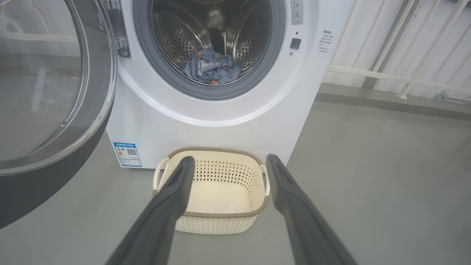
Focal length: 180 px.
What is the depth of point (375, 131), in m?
1.042
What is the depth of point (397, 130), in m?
1.081
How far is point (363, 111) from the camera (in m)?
1.265
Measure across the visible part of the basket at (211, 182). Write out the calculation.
Actual span ≈ 22.7 cm
Opposite edges: (209, 234), (213, 148)
Span in the image = √((213 - 209)² + (234 - 148)²) = 86 px
